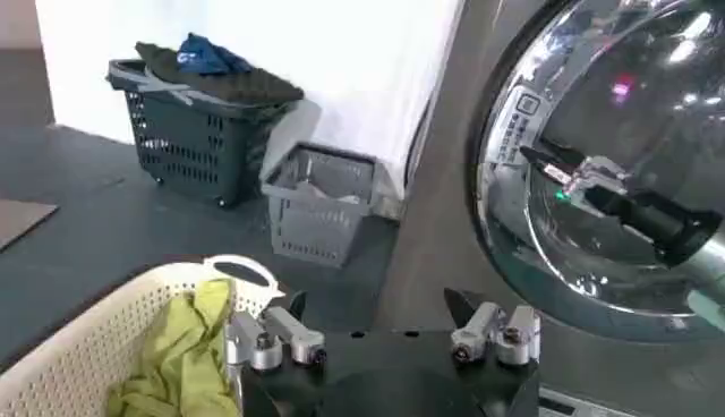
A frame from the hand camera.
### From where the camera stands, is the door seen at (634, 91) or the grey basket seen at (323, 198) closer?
The door.

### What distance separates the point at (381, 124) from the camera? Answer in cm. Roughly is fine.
Approximately 127 cm.

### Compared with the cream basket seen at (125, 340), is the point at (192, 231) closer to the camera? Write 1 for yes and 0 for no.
0

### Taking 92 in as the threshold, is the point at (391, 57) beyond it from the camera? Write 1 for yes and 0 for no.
0

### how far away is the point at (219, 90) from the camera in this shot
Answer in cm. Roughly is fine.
Approximately 98 cm.

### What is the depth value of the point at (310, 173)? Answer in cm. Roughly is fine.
Approximately 134 cm.

